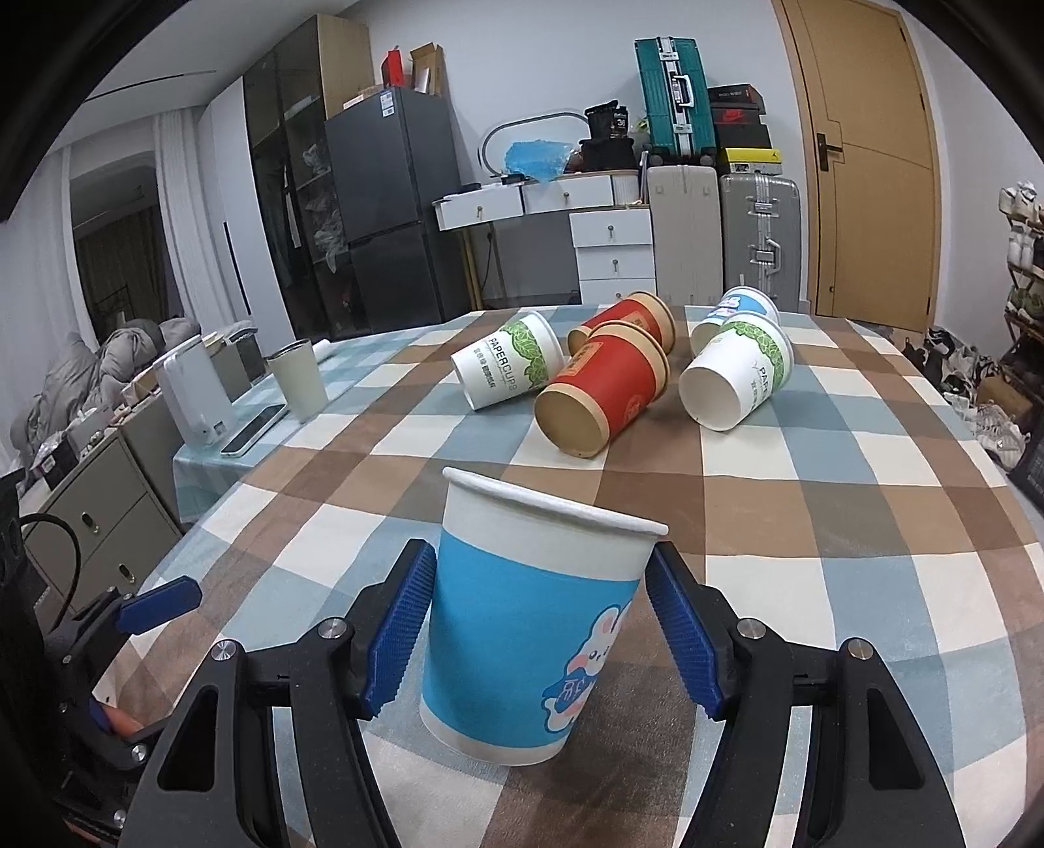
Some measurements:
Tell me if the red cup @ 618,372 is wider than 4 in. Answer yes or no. no
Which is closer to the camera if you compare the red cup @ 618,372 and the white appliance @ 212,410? The red cup is nearer the lens.
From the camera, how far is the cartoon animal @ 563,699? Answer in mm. About 98 mm.
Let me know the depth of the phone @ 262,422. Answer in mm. Close to 709 mm.
